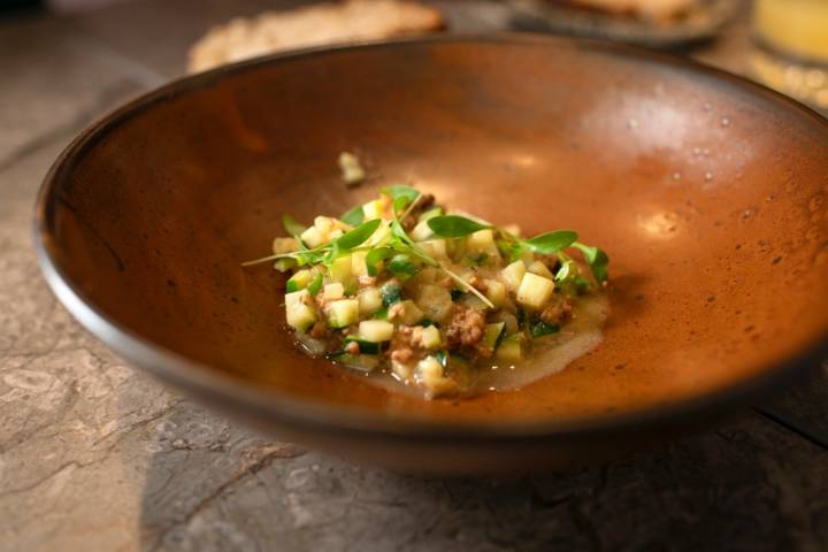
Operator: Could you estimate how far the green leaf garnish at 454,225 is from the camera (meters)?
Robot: 0.346 m
